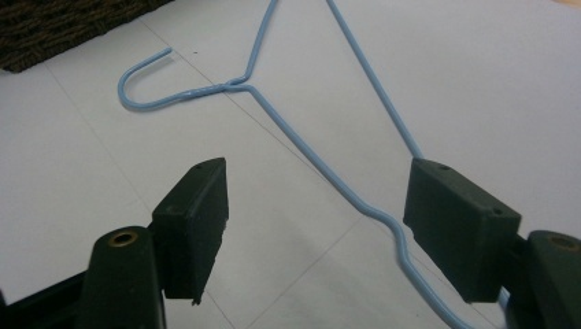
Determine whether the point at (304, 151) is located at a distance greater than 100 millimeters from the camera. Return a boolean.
True
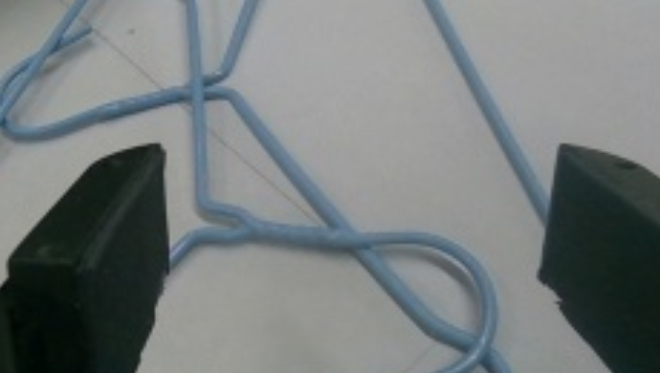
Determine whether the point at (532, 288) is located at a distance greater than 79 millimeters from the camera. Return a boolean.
True
